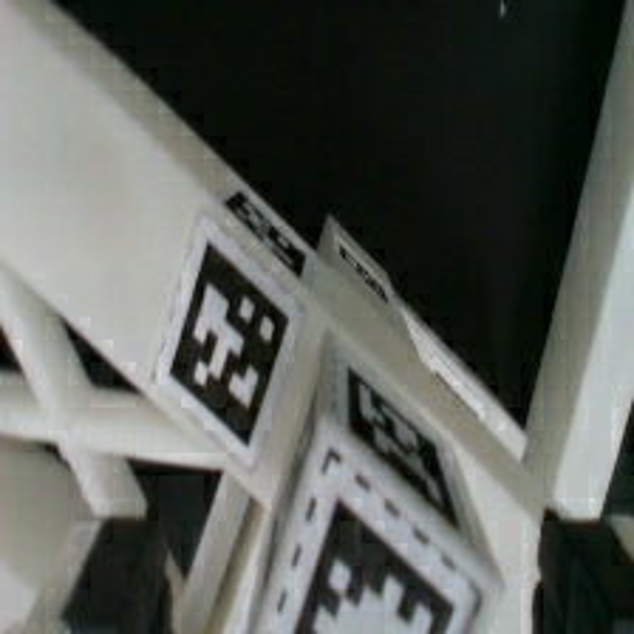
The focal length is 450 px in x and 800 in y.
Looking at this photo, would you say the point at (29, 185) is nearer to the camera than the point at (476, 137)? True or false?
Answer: true
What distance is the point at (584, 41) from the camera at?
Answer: about 18.4 cm
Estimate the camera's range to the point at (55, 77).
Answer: about 9.3 cm
